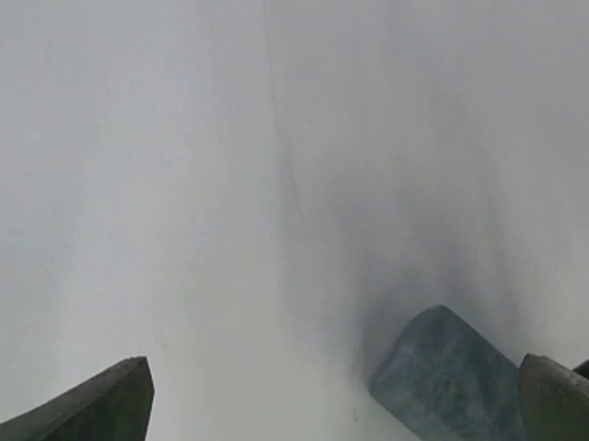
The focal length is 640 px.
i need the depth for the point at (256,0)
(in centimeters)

46.4 centimeters

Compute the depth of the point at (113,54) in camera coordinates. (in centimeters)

40.7 centimeters

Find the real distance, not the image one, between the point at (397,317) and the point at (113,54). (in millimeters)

239 millimeters

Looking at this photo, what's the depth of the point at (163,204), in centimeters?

37.9 centimeters

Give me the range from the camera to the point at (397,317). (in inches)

15.8 inches

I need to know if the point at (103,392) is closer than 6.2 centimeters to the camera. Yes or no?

no

